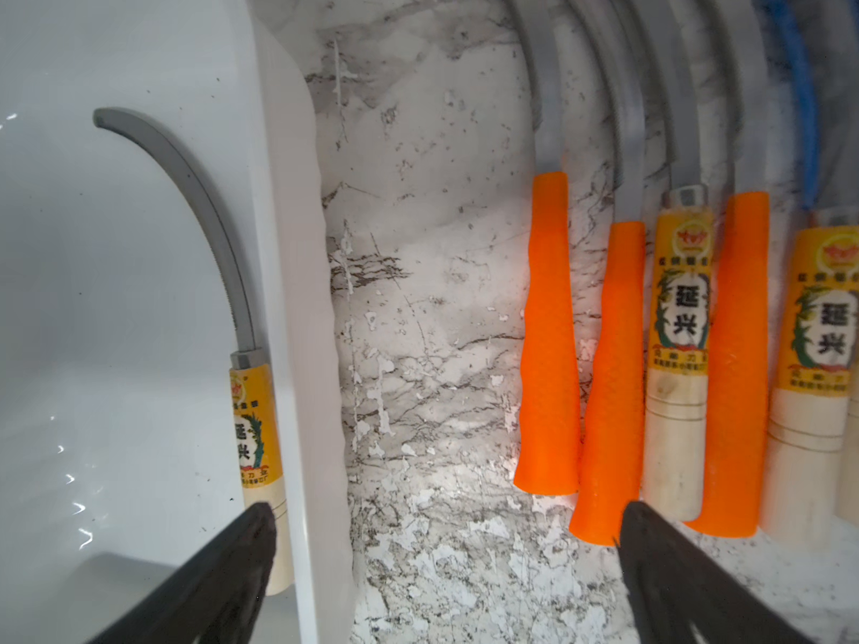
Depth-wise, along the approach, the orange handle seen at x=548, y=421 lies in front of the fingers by 0.071 meters.
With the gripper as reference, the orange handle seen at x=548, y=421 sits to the right.
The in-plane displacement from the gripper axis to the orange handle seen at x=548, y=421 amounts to 0.052 meters right and 0.029 meters down.
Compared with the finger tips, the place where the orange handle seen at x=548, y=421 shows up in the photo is higher.
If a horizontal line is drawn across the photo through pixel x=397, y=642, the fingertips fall above it.
